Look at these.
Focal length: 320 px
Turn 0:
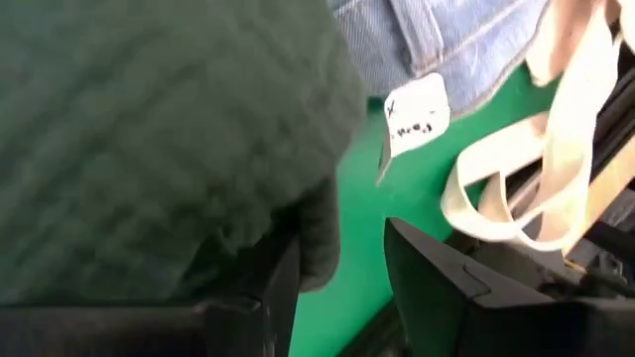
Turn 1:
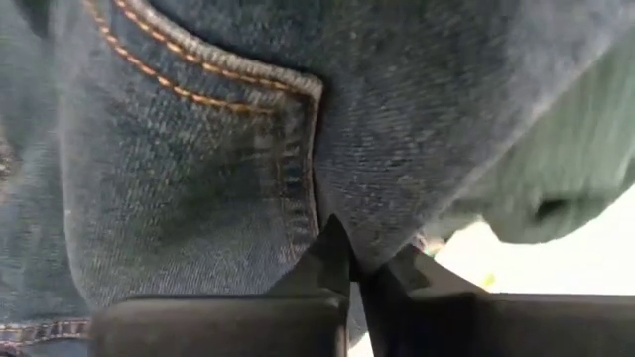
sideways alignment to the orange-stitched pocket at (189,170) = left 5.5 cm
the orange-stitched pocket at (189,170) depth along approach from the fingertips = 0.9 cm
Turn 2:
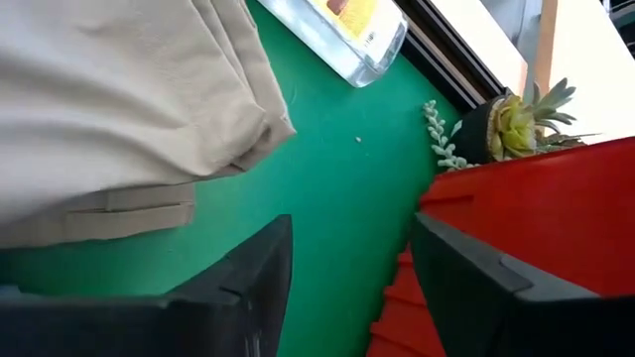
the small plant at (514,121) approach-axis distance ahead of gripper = 21.5 cm
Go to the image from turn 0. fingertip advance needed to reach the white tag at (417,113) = 5.3 cm
